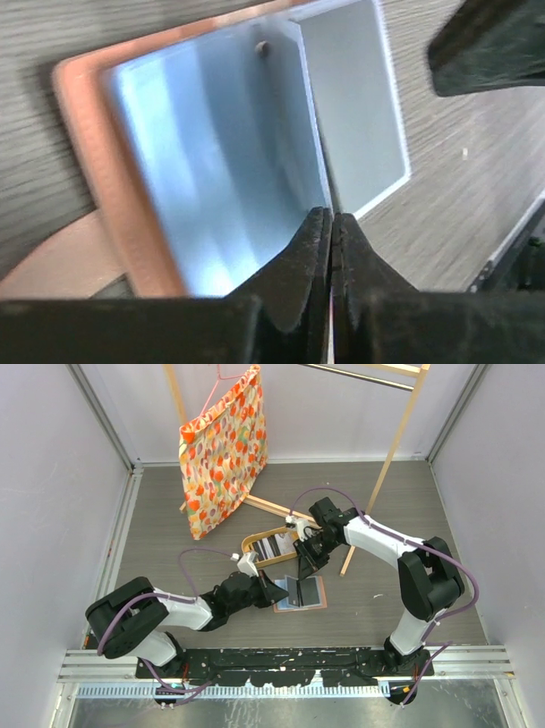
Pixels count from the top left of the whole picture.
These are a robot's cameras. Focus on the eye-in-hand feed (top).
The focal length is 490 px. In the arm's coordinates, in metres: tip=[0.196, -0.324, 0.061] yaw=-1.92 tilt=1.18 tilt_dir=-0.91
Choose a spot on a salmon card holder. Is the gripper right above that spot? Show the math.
Salmon card holder: at (85, 124)
Where the gripper would land: (253, 214)
Error right in the picture ≈ -0.056 m
Error up in the picture ≈ 0.028 m
Picture right, in the arm's axes = (cos(yaw), sin(yaw)) = (cos(-1.92), sin(-1.92)) = (-0.342, -0.940)
Picture up, in the arm's axes = (-sin(yaw), cos(yaw)) = (0.940, -0.342)
Move = error right * picture right + error up * picture up = -0.056 * (-0.342, -0.940) + 0.028 * (0.940, -0.342) = (0.045, 0.043) m
New position = tip + move = (0.196, -0.324) + (0.045, 0.043) = (0.241, -0.281) m
Length of the move = sqrt(0.045^2 + 0.043^2) = 0.062 m
Lined up (within 0.02 m)? 0.062 >= 0.02, so no
